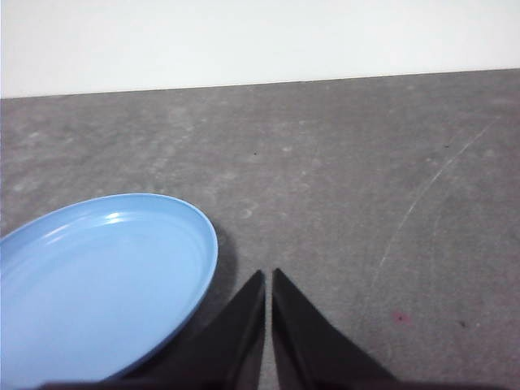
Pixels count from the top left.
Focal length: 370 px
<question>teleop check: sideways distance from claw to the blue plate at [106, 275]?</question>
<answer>Left: 13.1 cm.</answer>
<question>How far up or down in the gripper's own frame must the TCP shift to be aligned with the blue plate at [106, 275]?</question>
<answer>Down: 9.8 cm.</answer>
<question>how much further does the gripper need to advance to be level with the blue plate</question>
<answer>About 15.0 cm.</answer>
